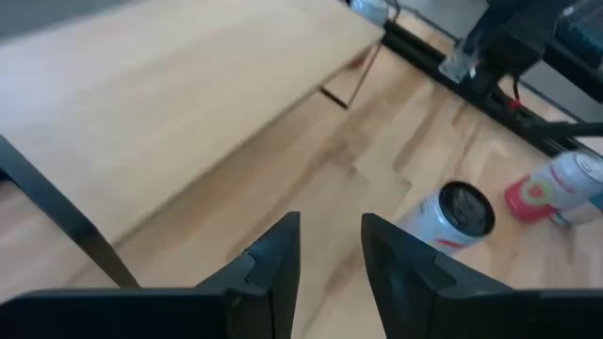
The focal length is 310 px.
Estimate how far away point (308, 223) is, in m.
0.391
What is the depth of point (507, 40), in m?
0.511
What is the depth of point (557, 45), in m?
0.752
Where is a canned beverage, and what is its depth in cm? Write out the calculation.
Pixel: (448, 221)
Opposite edges: (430, 196), (466, 246)
Apparent size = sqrt((466 - 430)^2 + (246 - 196)^2) = 62 px
True size ≈ 5.1 cm
Depth = focal length * true size / apparent size = 310 * 5.1 / 62 = 25.5 cm
